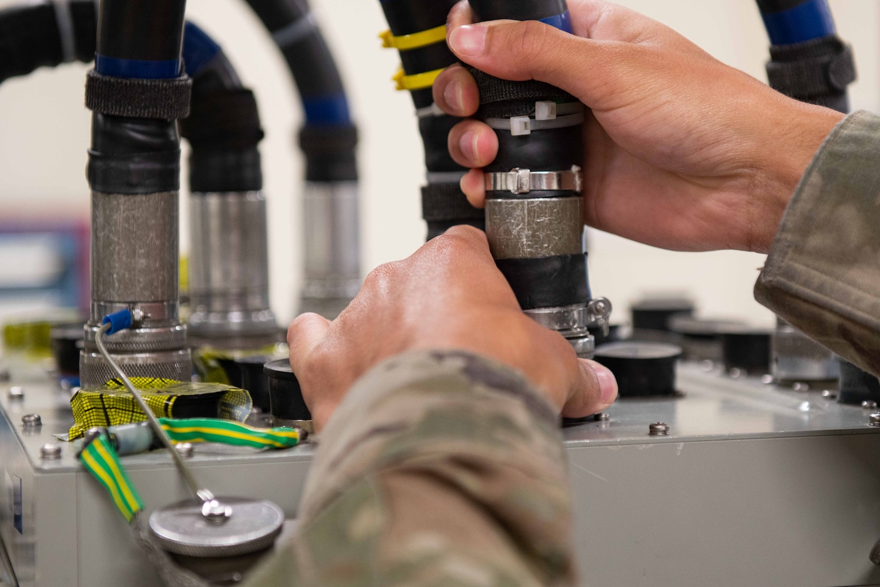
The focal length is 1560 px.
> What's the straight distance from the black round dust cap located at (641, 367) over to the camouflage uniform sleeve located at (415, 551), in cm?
About 28.0 centimeters apart.
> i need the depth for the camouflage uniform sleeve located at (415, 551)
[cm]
I'd say 40.0 centimeters.
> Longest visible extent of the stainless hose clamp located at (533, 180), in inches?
It measures roughly 1.4 inches.
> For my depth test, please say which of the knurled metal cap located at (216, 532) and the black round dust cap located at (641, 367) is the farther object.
Probably the black round dust cap.
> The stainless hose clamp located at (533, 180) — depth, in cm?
The depth is 58.9 centimeters.
